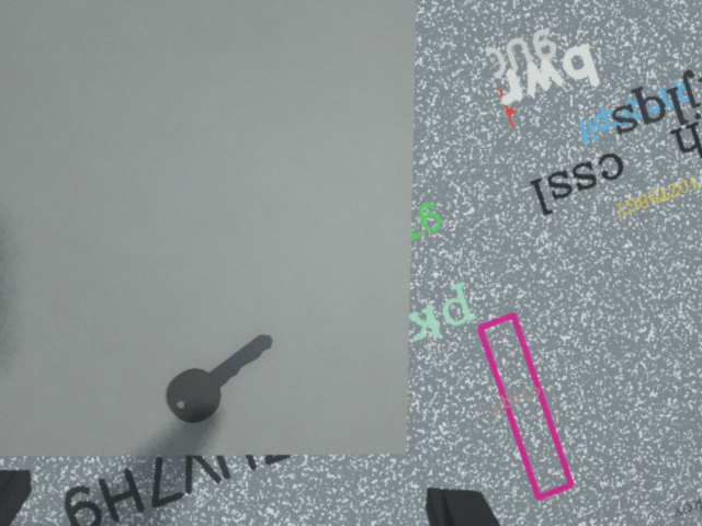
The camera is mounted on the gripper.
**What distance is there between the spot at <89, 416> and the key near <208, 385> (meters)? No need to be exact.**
0.05

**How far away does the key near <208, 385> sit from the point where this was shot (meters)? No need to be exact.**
0.33

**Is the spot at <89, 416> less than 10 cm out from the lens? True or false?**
false

